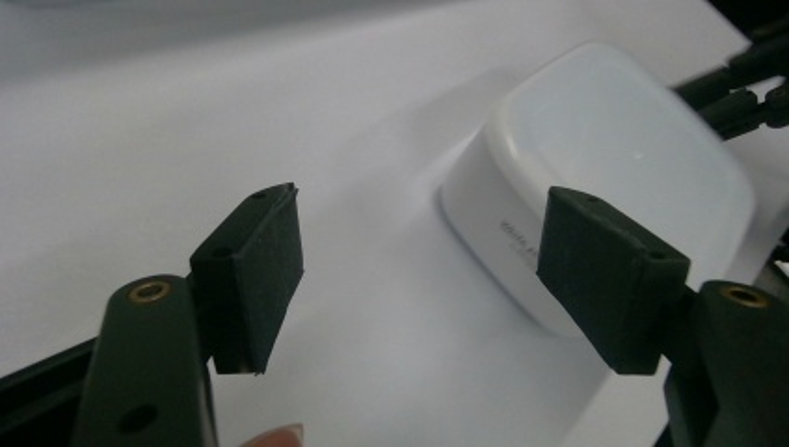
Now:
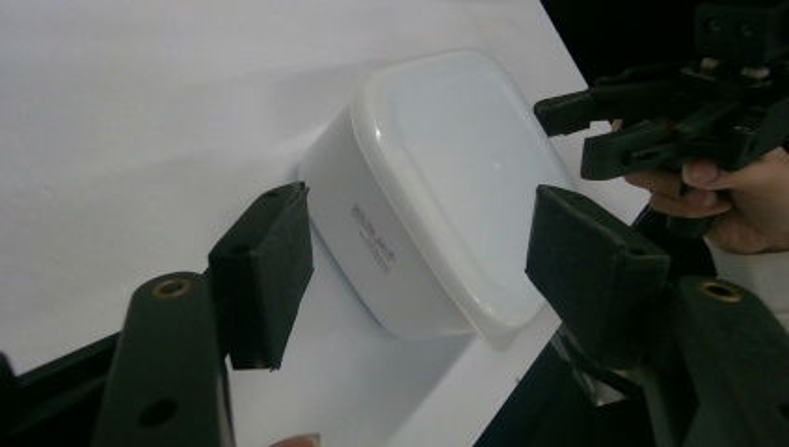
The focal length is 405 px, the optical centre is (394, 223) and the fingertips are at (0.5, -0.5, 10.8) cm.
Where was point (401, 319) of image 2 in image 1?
[560, 319]
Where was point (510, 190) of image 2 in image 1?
[653, 179]
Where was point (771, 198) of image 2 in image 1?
out of view
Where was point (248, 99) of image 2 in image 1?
[390, 137]
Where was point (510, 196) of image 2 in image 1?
[653, 184]
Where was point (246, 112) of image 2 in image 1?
[390, 149]
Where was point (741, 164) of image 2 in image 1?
out of view
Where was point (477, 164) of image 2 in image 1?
[618, 160]
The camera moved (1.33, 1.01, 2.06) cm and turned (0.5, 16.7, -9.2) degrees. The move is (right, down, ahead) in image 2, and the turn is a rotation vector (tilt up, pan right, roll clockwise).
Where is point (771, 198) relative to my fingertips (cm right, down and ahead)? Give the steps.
In image 1: out of view, so can't triangulate
Depth by eye ≈ 23.6 cm
Right of the camera ≈ 22.2 cm
Down from the camera ≈ -1.5 cm
Offset = (right, down, depth) - fingertips = (22.2, -1.5, 23.6) - (0.5, -0.5, 10.8) = (21.7, -1.0, 12.8) cm
Would closing now pinch that exact spot? no
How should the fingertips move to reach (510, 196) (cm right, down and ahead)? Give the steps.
In image 1: (653, 184)
Lens distortion: small
With the camera's turn undone = (653, 184) rotated by (-0.5, -16.7, 9.2) degrees = (512, 220)
Disparity in y = 220 - 196 = 24 px
Pixels from centre = 220 - 223 = -3 px
Depth = (focal length × move down - pixels from centre × move ahead) / disparity = (405 × 1.01 - (-3) × 2.06) / 24 = (409.05 - (-6.18)) / 24 = 415.23 / 24 = 17.3 cm
Right of the camera = (x - centre x) × depth / focal length = (510 - 394) × 17.3 / 405 = 5.0 cm
Down from the camera = (y - centre y) × depth / focal length = (196 - 223) × 17.3 / 405 = -1.2 cm
Offset = (right, down, depth) - fingertips = (5.0, -1.2, 17.3) - (0.5, -0.5, 10.8) = (4.5, -0.7, 6.5) cm
Would closing now pinch that exact spot? no
